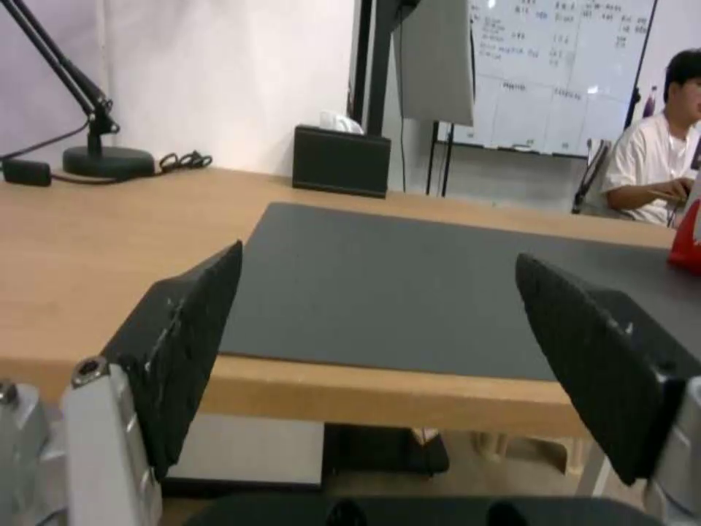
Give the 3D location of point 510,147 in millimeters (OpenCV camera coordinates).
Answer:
(1312, -704, 2894)

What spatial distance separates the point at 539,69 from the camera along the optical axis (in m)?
2.78

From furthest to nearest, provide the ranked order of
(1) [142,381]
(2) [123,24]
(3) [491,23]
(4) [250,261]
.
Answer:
(3) [491,23], (2) [123,24], (4) [250,261], (1) [142,381]

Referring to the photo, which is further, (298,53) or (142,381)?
(298,53)

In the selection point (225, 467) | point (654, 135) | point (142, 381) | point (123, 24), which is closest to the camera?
point (142, 381)

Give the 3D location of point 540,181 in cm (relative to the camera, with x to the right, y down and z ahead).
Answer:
(169.8, -54.1, 314.1)

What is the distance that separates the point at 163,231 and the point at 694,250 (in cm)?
77.2

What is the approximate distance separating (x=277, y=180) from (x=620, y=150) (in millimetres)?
2044

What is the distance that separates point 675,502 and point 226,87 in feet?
2.88

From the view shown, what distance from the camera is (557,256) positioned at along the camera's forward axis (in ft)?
1.75

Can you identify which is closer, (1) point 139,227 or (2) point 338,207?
(1) point 139,227

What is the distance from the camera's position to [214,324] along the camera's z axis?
10.8 cm

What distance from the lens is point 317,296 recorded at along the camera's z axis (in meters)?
0.33

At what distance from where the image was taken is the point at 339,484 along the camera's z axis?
45.73 inches

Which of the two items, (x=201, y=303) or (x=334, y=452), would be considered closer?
(x=201, y=303)

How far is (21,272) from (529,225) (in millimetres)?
773

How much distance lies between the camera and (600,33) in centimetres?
275.0

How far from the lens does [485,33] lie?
8.823 ft

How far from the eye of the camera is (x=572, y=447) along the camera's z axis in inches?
52.81

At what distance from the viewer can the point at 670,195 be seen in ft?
5.33

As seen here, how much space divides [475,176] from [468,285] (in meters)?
2.91

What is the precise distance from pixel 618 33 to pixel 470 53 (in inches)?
76.98

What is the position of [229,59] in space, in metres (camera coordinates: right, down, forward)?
(-0.268, -0.342, 0.796)
